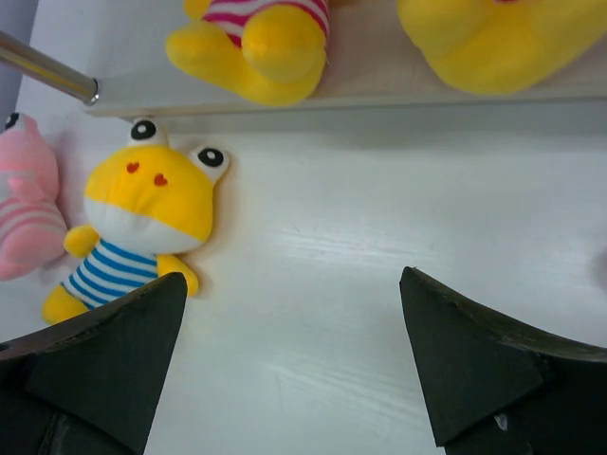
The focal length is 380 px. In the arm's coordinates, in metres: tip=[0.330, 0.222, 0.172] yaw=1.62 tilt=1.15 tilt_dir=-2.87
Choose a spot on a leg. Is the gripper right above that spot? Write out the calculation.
Leg: at (62, 305)
Going straight down, the gripper lands at: (390, 293)
Offset right in the image ~ -0.268 m
Offset up in the image ~ -0.004 m
Image right, in the arm's axes = (cos(yaw), sin(yaw)) = (cos(1.62), sin(1.62)) = (-0.049, 0.999)
Image up, in the arm's axes = (-sin(yaw), cos(yaw)) = (-0.999, -0.049)
Move = offset right * image right + offset up * image up = -0.268 * (-0.049, 0.999) + (-0.004) * (-0.999, -0.049) = (0.017, -0.268) m
New position = tip + move = (0.330, 0.222) + (0.017, -0.268) = (0.347, -0.046) m
Length of the move = sqrt(0.017**2 + (-0.268)**2) = 0.269 m
Lined up (within 0.02 m)? 0.269 >= 0.02, so no
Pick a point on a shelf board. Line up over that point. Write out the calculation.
Shelf board: at (376, 68)
Going straight down, the gripper lands at: (390, 293)
Offset right in the image ~ 0.018 m, after correcting for the viewing angle (in raw pixels, the point is left of the landing spot)
Offset up in the image ~ 0.139 m
Image right, in the arm's axes = (cos(yaw), sin(yaw)) = (cos(1.62), sin(1.62)) = (-0.049, 0.999)
Image up, in the arm's axes = (-sin(yaw), cos(yaw)) = (-0.999, -0.049)
Move = offset right * image right + offset up * image up = 0.018 * (-0.049, 0.999) + 0.139 * (-0.999, -0.049) = (-0.140, 0.011) m
New position = tip + move = (0.330, 0.222) + (-0.140, 0.011) = (0.190, 0.233) m
Length of the move = sqrt((-0.140)**2 + 0.011**2) = 0.140 m
Already lined up (within 0.02 m)? 0.140 >= 0.02, so no
